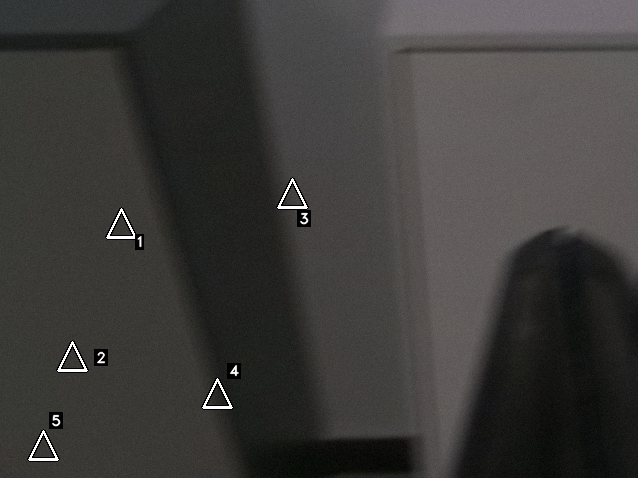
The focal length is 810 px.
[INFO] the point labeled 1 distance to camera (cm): 67.4
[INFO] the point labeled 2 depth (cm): 76.5
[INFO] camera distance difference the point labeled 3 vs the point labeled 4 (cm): 19.5
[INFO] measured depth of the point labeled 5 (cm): 84.0
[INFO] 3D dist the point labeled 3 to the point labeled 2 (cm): 30.7
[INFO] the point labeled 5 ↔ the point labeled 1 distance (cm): 28.7
